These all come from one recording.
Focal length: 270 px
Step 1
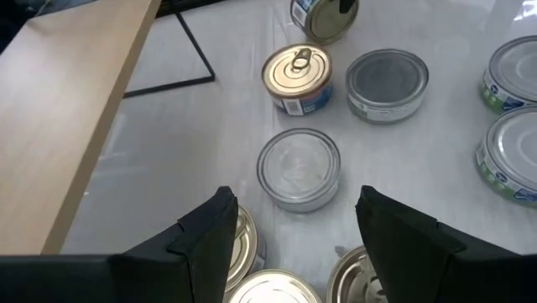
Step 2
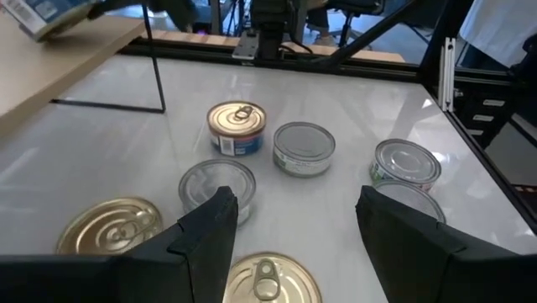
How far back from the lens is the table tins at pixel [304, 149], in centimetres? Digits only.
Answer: 36.9
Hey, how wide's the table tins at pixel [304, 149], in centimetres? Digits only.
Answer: 8.3
